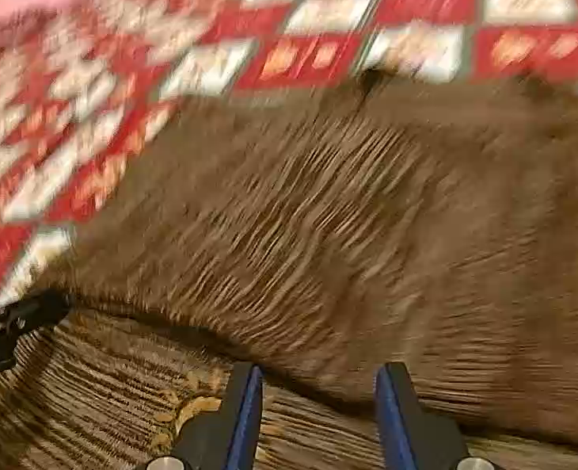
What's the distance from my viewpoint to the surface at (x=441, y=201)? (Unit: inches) 8.1 in.
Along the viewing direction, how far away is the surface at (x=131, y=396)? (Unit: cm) 19.8 cm.
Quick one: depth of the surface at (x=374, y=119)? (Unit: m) 0.270 m.
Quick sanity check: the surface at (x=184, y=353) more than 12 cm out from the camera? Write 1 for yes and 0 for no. 1
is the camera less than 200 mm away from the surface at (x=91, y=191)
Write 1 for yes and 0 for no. 0
